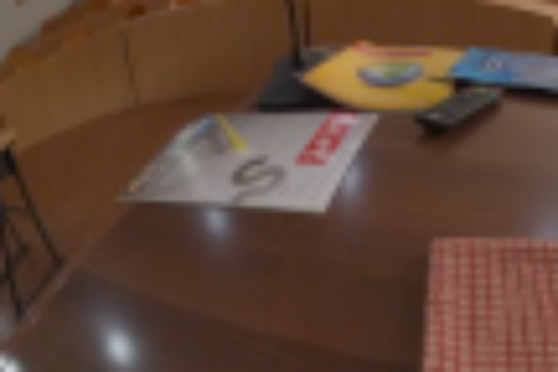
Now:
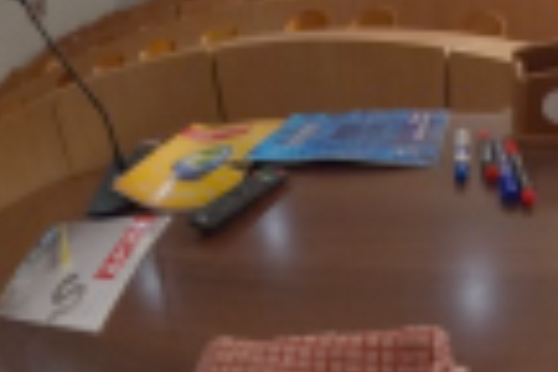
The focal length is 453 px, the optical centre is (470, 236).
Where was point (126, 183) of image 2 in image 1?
[314, 79]
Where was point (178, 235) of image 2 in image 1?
[395, 131]
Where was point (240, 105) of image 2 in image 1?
hidden
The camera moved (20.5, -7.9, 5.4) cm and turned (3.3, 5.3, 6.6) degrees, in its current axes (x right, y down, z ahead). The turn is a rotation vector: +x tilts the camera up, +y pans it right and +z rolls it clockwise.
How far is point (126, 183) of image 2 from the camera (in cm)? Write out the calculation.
Match in image 1: (314, 79)
Lens distortion: too large to triangulate
Depth: about 50.3 cm
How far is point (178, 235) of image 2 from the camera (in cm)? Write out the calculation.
Match in image 1: (395, 131)
Lens distortion: too large to triangulate
Depth: about 46.1 cm
